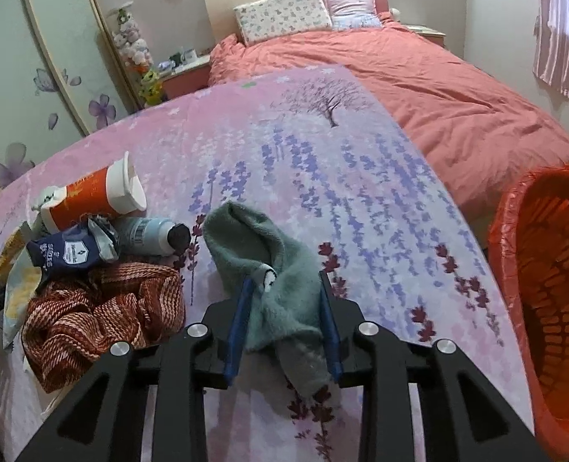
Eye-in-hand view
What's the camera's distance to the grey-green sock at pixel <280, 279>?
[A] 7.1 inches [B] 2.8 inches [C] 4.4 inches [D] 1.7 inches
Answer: [C]
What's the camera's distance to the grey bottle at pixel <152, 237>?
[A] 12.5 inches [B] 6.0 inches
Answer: [B]
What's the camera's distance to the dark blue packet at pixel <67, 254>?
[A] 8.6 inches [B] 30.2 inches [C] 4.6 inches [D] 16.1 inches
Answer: [C]
